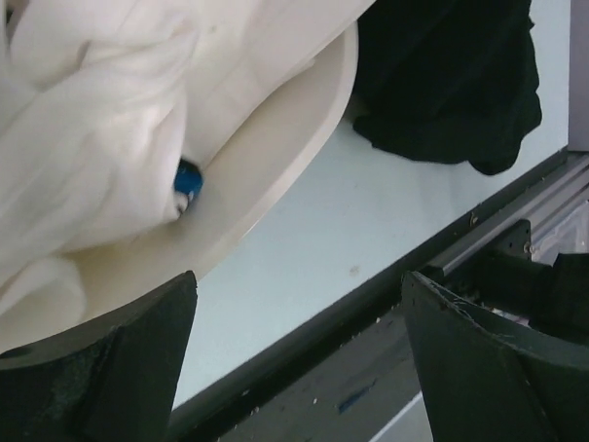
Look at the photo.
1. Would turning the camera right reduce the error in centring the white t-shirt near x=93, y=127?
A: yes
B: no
B
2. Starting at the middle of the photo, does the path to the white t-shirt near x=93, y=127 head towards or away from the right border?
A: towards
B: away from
B
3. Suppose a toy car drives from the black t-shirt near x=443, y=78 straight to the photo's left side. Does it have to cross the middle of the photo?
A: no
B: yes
B
